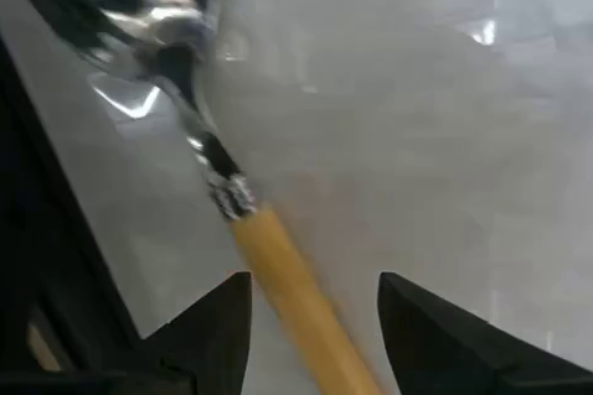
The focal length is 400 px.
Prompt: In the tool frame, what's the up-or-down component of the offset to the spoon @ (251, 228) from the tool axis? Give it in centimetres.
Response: up by 2

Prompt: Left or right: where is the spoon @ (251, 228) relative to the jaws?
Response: left

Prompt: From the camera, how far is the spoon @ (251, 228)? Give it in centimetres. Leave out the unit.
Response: 10

